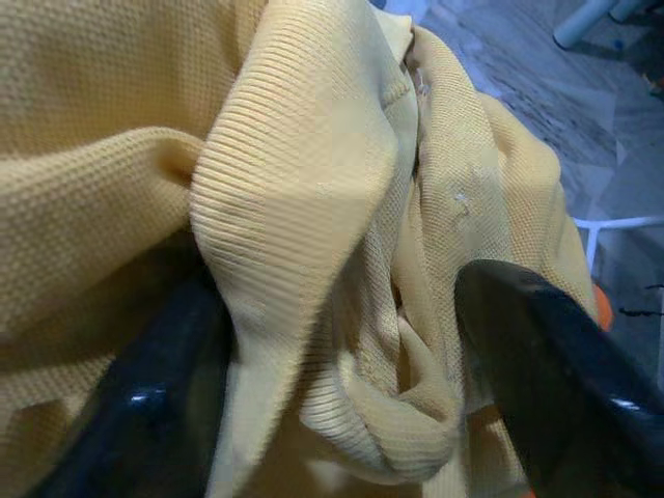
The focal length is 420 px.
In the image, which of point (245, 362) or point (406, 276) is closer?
point (245, 362)

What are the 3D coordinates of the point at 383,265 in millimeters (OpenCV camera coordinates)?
(10, 3, 93)

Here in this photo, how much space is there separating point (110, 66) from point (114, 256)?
3.2 centimetres

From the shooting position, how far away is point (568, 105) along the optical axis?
1.14 metres

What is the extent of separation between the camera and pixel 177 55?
0.08 m

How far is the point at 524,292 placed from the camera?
0.07 m

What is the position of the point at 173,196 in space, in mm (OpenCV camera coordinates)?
(-28, -9, 72)

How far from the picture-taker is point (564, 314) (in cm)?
6.7

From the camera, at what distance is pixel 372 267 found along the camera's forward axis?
0.09m

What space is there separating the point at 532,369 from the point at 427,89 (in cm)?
8.8

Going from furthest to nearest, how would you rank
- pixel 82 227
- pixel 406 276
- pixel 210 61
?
pixel 406 276 → pixel 210 61 → pixel 82 227

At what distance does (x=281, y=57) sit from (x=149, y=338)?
50mm

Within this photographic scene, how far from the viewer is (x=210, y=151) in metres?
0.07

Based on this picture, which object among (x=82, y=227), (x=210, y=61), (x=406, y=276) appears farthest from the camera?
(x=406, y=276)

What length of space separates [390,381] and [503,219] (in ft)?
0.19

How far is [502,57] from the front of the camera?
1117 mm

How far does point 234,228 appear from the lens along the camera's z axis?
0.213 ft

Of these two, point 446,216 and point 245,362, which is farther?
point 446,216

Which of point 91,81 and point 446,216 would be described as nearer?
point 91,81

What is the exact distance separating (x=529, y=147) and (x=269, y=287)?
0.369 feet

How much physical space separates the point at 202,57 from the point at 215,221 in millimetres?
37

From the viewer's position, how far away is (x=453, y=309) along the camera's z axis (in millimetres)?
103

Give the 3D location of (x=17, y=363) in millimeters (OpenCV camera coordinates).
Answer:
(-53, 19, 69)
